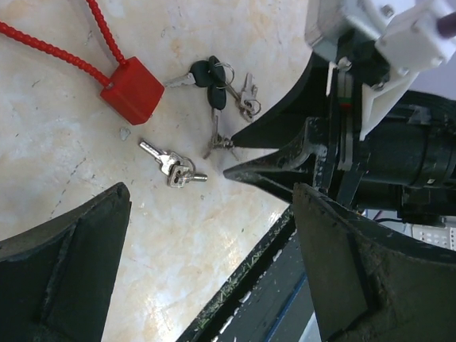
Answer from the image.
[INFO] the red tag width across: 3 cm
